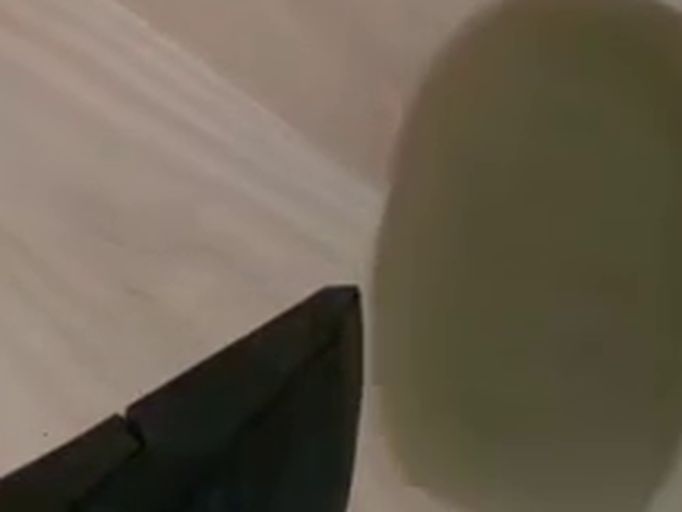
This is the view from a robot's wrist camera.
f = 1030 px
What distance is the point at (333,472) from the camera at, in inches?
3.8 in
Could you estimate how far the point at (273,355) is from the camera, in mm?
90 mm
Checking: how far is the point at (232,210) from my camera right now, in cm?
18.3 cm
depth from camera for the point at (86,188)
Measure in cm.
19.2 cm
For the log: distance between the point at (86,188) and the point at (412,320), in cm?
6.5 cm
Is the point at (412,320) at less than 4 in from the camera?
nope
